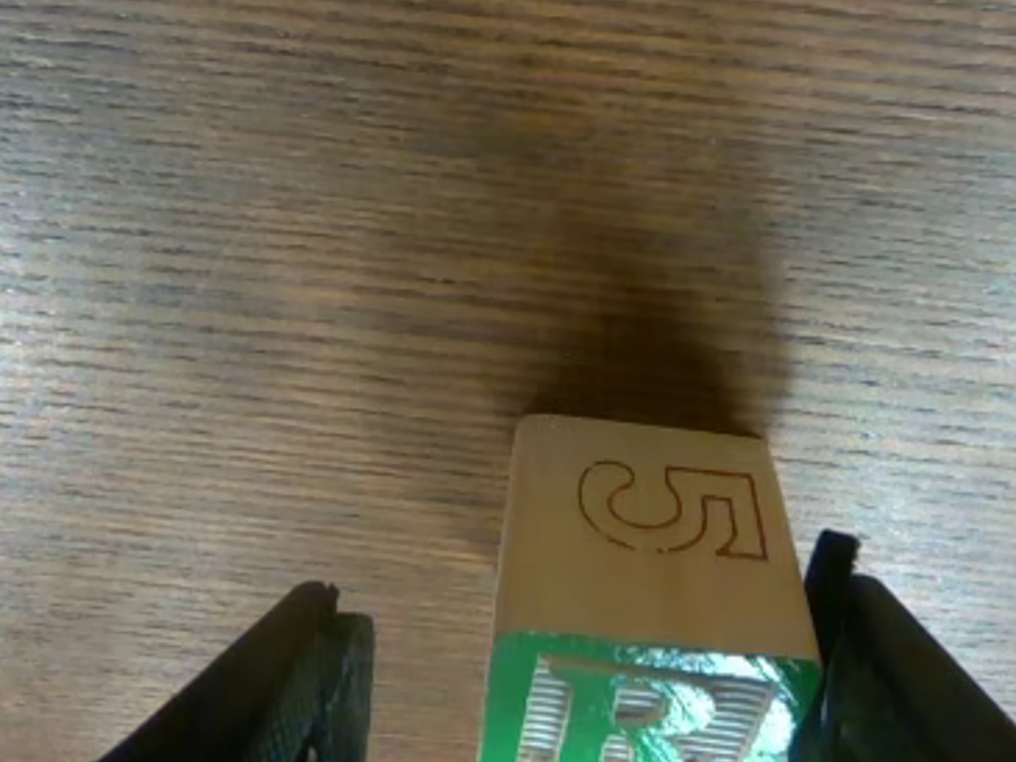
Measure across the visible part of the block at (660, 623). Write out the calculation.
Actual span ≈ 2.8 cm
Edges: (497, 606), (813, 639)
Span in the image = √((813 - 497)² + (639 - 606)²) = 318 px
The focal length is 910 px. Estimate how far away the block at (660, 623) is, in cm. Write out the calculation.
Depth = focal length · actual span / span in the image = 910 · 2.8 / 318 = 8.0 cm
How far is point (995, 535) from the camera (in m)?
0.11
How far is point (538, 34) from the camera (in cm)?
8.3
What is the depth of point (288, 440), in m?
0.11
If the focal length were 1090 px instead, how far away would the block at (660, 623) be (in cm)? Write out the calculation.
Depth = focal length · actual span / span in the image = 1090 · 2.8 / 318 = 9.6 cm
